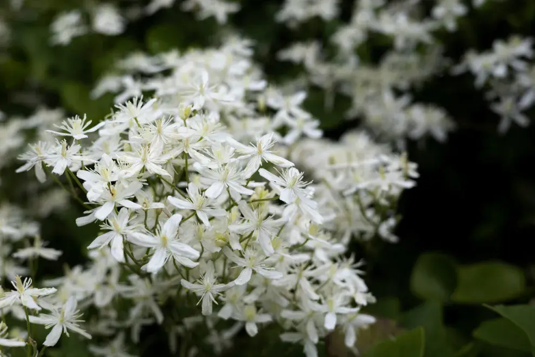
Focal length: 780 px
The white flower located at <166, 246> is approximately 2.8 centimetres in width.
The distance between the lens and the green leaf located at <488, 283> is 43.6 centimetres.
